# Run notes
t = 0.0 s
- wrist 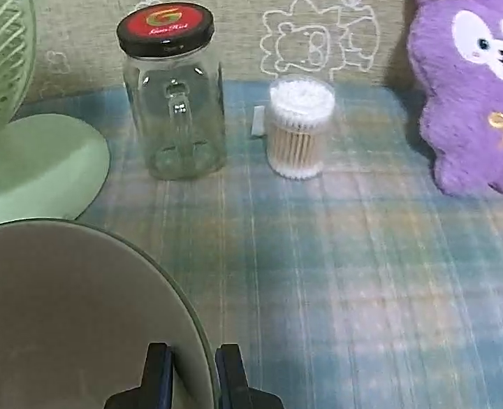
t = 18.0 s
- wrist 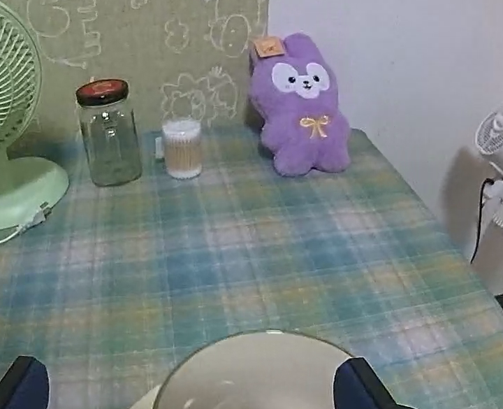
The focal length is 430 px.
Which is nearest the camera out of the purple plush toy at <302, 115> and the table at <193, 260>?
table
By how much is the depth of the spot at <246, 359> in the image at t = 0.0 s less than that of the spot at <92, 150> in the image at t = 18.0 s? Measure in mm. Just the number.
280
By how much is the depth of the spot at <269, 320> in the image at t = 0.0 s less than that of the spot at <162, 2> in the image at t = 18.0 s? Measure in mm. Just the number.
294
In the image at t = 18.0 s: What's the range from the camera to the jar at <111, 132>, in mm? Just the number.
531
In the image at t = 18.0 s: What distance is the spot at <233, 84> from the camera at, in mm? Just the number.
687
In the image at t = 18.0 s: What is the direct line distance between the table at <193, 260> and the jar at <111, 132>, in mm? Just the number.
201
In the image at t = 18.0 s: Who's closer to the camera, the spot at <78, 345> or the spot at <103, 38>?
spot at <78, 345>
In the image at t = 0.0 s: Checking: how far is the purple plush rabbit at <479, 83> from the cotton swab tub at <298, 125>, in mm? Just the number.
167
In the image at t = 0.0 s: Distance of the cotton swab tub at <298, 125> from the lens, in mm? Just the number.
333
